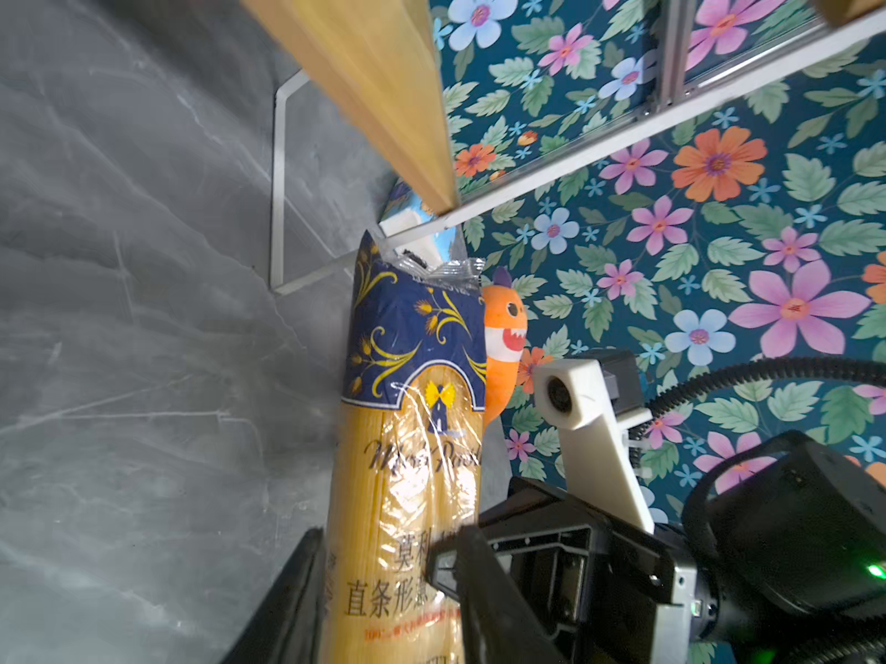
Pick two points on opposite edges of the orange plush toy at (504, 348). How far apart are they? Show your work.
Physical size ≈ 21.2 cm
Edges: (504, 268), (505, 405)
Apparent size = √((505 - 504)² + (405 - 268)²) = 137 px
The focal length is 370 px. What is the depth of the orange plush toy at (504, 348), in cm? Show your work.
Depth = focal length × physical size / apparent size = 370 × 21.2 / 137 = 57.3 cm
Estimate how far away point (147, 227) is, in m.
0.23
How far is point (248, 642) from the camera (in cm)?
6.1
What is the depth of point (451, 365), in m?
0.18
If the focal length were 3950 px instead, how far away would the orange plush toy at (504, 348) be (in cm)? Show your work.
Depth = focal length × physical size / apparent size = 3950 × 21.2 / 137 = 611.2 cm
